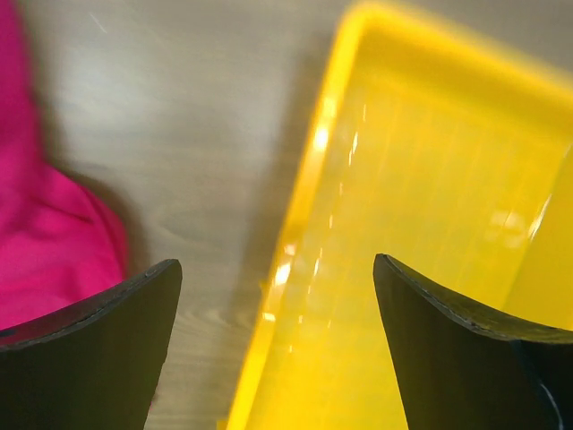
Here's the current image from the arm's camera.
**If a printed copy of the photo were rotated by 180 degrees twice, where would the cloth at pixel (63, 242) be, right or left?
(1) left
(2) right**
1

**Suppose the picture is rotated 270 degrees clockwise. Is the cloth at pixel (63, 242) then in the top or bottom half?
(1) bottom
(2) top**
1

